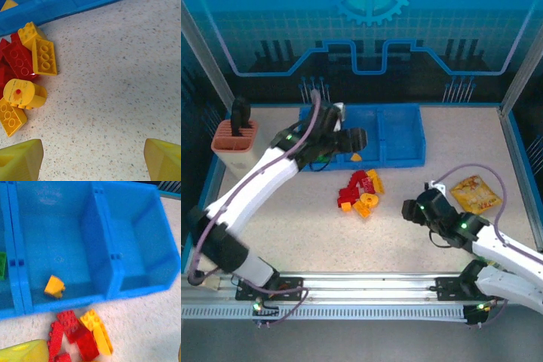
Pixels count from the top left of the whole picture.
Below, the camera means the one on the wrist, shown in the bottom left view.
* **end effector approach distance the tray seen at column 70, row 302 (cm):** 19
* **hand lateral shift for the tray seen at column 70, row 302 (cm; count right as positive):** -7
